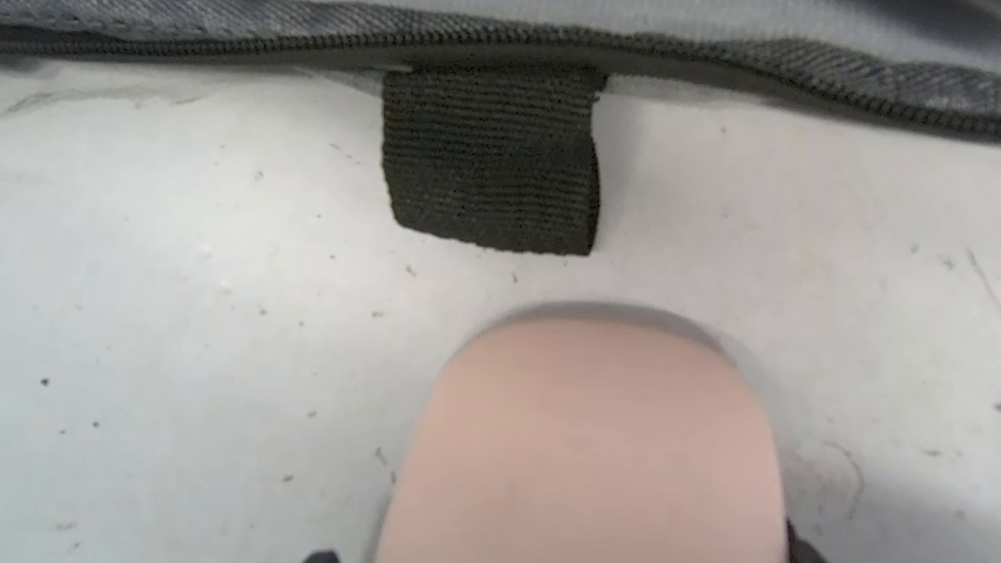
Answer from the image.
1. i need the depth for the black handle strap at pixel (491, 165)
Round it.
0.11 m.
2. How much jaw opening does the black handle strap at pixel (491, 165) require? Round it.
0.04 m.
